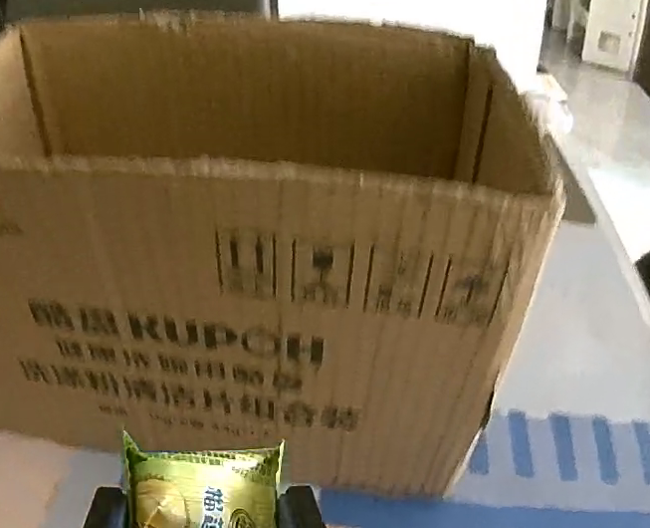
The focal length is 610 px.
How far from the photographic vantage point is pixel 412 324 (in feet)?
0.59

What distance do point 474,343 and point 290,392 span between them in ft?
0.22

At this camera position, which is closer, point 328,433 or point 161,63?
point 328,433

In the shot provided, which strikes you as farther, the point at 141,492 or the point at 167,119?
the point at 167,119

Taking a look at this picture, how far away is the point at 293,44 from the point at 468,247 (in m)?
0.16

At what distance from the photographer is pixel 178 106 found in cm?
29.7

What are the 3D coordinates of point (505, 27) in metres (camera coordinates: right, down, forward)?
(0.426, -0.539, 1.293)

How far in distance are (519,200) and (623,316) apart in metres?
0.25

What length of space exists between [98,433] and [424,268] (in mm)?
161

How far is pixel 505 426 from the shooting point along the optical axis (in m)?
0.28

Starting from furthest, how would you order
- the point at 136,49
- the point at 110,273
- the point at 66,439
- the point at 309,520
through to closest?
the point at 136,49 > the point at 66,439 > the point at 110,273 > the point at 309,520

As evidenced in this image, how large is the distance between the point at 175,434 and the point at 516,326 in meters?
0.14

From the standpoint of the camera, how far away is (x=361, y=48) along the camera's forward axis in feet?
0.89

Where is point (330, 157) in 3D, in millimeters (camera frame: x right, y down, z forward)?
(4, -53, 308)

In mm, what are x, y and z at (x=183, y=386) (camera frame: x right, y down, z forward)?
(-50, 43, 212)

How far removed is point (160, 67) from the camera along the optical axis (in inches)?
11.19

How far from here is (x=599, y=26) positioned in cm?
305.5

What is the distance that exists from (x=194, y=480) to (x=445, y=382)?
106 mm

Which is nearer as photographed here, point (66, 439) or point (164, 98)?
point (66, 439)

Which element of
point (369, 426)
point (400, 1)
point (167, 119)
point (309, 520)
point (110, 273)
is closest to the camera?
point (309, 520)

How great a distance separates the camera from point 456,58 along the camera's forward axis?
27.0cm

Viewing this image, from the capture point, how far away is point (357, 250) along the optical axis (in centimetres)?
16.5

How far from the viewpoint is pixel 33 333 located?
0.20 metres
